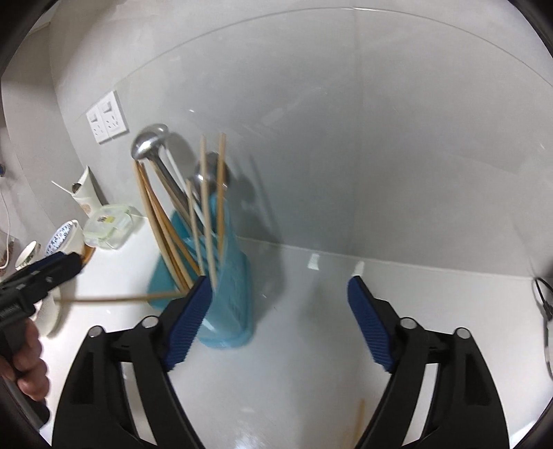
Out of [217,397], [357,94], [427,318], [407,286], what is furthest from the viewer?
[407,286]

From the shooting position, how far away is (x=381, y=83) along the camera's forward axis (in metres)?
0.151

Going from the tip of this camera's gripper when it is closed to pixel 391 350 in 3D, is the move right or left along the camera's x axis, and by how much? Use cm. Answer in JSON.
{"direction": "right", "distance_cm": 3.9}

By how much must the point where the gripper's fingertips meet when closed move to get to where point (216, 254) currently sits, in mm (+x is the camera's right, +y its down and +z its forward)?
(-72, -3, 95)

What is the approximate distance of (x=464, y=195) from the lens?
18.7 cm

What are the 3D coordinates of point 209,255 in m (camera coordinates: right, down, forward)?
(-0.078, 0.033, 0.218)

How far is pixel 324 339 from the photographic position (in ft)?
0.797

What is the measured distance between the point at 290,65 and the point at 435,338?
0.236m

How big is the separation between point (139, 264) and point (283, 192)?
0.341 meters

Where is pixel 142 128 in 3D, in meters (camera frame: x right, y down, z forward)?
(-0.236, -0.164, 0.279)

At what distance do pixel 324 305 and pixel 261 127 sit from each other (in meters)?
0.245

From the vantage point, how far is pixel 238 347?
246 millimetres

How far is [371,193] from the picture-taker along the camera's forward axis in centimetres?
24.0

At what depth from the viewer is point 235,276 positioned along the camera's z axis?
0.758 feet

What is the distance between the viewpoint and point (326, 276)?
0.312 meters

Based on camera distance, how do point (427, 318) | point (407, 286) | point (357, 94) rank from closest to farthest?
point (357, 94) < point (427, 318) < point (407, 286)

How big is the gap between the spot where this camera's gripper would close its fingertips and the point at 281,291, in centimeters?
18.6

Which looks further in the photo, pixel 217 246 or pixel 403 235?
pixel 403 235

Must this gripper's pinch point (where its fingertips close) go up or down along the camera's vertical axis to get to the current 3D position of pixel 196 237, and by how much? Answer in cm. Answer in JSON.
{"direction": "up", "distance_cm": 2.2}

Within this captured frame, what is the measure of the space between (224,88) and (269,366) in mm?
340

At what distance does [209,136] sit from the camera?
0.258 meters

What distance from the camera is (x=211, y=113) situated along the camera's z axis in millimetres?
232

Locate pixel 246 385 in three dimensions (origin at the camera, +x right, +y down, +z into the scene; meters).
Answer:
(-0.044, 0.200, 0.207)

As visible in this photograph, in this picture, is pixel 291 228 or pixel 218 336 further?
pixel 291 228

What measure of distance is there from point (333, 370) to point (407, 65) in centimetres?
33.8

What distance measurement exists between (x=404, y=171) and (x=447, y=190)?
0.207 ft
